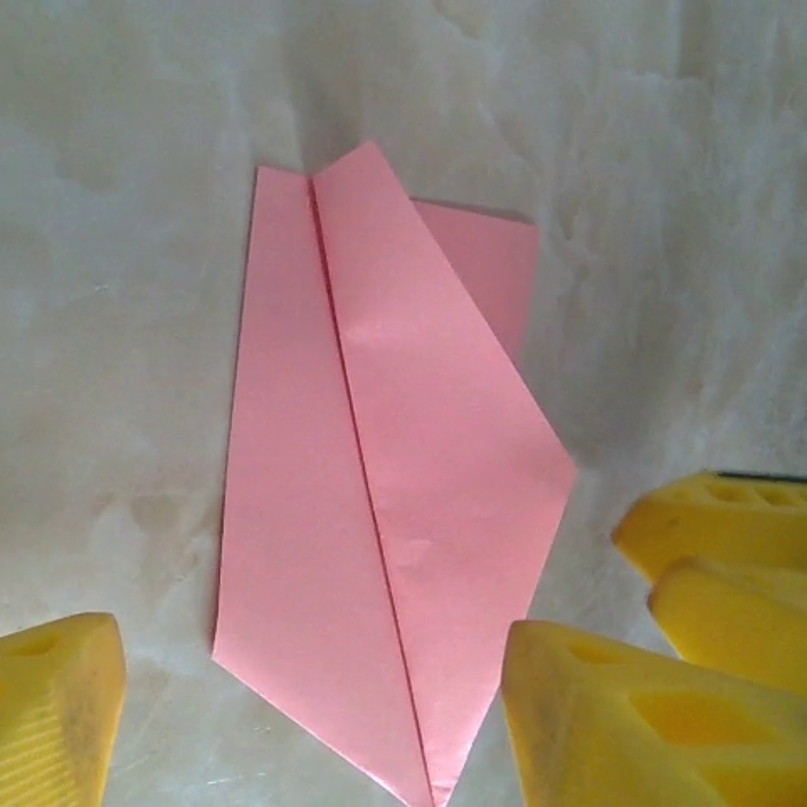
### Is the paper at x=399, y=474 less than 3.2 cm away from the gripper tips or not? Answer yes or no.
No

